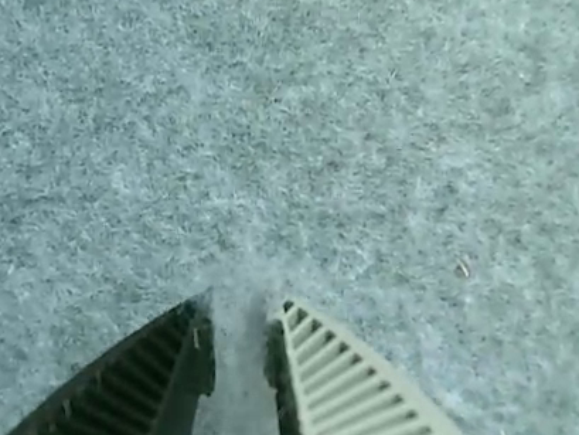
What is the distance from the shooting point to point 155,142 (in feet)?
0.51

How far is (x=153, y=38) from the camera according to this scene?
0.15 m

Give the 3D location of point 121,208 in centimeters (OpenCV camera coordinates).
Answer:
(-4.1, -0.2, 15.4)

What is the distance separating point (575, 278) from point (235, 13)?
102mm

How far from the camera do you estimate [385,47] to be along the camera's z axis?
0.16 m

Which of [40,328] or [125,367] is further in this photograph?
[40,328]

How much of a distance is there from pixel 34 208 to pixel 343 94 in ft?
0.26

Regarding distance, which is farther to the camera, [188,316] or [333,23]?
[333,23]

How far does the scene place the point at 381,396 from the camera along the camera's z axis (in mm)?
98

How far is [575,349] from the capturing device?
15.4cm

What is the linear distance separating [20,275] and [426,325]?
9.9 centimetres

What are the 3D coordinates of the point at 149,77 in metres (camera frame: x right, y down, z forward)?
(-0.034, -0.034, 0.155)

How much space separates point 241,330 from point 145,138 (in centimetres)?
5.2

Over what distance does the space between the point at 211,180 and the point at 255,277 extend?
2.6 cm

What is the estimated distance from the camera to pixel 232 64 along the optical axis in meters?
0.15

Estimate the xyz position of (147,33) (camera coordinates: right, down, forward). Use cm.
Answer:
(-3.5, -4.5, 15.5)

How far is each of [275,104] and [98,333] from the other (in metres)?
0.07

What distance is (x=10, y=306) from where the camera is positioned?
0.15 m

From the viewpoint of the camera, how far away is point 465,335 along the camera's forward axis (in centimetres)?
15.3

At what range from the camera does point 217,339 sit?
5.97 inches

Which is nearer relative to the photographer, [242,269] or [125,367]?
[125,367]
